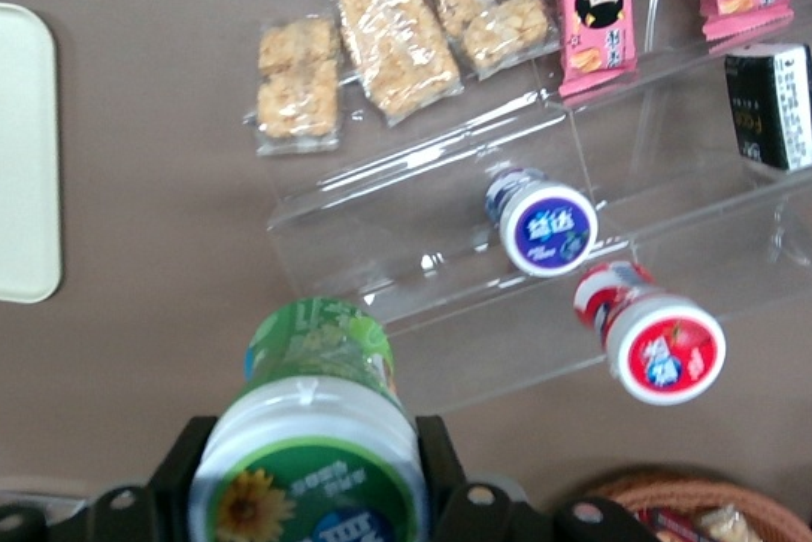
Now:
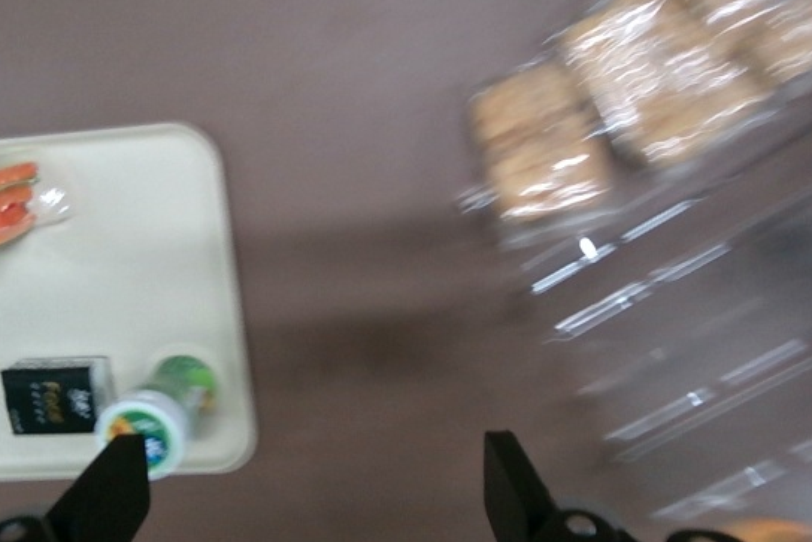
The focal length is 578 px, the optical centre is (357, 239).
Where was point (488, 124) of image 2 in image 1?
[263, 56]
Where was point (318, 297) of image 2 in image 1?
[124, 174]
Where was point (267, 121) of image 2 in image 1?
[99, 20]
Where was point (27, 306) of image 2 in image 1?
out of view
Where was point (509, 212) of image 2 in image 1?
[261, 127]
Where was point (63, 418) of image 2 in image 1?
out of view
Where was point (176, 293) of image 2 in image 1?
[8, 149]
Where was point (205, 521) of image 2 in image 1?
[12, 343]
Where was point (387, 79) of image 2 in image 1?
[199, 5]
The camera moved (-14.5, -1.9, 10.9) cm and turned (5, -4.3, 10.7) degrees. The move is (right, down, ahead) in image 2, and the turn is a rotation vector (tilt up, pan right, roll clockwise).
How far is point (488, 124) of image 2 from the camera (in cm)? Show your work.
Match in image 1: (263, 56)
Lens distortion: small
Without the rotation = (263, 56) rotated by (-5, 4.3, -10.7) degrees = (282, 127)
Disparity in x = 282 − 488 = -206 px
Pixels from centre = 282 − 357 = -75 px
Depth = (focal length × move right − pixels from centre × move ahead) / disparity = (578 × (-14.5) − (-75) × 10.9) / (-206) = (-8381 − (-817.5)) / (-206) = -7563.5 / (-206) = 36.7 cm
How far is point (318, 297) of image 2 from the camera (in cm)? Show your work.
Match in image 1: (124, 174)
Lens distortion: small
Without the rotation = (124, 174) rotated by (-5, 4.3, -10.7) degrees = (170, 265)
Disparity in x = 170 − 318 = -148 px
Pixels from centre = 170 − 357 = -187 px
Depth = (focal length × move right − pixels from centre × move ahead) / disparity = (578 × (-14.5) − (-187) × 10.9) / (-148) = (-8381 − (-2038.3)) / (-148) = -6342.7 / (-148) = 42.9 cm
